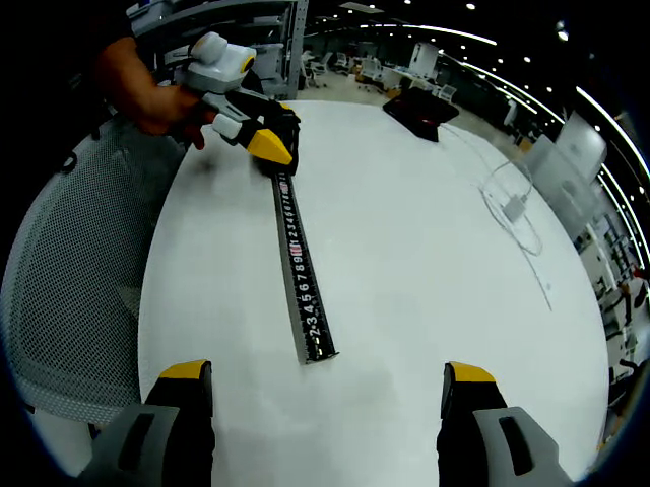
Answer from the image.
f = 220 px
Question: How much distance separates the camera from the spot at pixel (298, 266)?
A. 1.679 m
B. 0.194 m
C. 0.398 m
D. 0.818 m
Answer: B

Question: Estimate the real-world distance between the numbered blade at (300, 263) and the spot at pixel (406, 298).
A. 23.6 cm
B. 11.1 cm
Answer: B

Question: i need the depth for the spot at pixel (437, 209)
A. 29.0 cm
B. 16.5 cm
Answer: A

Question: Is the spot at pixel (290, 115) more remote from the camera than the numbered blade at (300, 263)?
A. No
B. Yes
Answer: B

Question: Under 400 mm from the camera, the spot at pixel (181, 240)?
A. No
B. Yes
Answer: B

